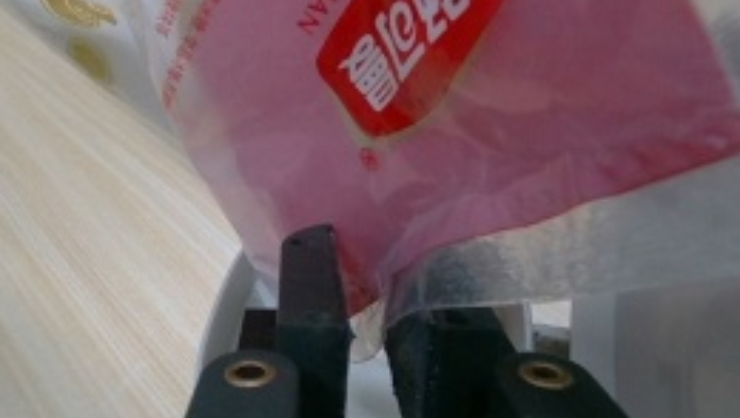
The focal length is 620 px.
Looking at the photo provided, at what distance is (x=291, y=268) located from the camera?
89mm

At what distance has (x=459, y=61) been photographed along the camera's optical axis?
7.5 centimetres

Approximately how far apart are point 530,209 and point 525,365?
0.02 meters

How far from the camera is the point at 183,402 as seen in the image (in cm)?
23.7

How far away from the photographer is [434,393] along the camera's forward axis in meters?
0.08

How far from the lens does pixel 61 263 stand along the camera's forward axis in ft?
0.91

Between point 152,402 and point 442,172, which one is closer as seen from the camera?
point 442,172

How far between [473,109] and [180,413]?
0.20 meters

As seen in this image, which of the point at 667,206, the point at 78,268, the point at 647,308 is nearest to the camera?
the point at 667,206

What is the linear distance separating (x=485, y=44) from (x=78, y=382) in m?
0.23

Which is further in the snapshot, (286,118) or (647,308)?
(647,308)

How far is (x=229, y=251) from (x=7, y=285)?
105 mm

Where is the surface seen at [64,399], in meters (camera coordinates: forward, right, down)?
(0.237, -0.125, 0.078)

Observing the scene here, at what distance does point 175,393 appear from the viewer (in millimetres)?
240

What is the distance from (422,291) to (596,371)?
0.07m

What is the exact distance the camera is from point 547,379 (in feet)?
0.24

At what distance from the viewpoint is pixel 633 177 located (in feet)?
0.22

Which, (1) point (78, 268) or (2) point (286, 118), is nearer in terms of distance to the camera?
(2) point (286, 118)

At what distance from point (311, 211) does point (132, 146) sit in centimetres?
25.4

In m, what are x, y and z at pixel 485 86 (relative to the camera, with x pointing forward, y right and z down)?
(0.073, 0.013, -0.014)

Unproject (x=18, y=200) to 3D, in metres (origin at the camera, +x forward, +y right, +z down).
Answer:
(0.302, -0.181, -0.005)

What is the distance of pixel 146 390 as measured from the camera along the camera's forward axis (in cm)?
24.0

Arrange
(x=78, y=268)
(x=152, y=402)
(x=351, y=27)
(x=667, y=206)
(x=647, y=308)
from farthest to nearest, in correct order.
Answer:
(x=78, y=268) → (x=152, y=402) → (x=647, y=308) → (x=351, y=27) → (x=667, y=206)
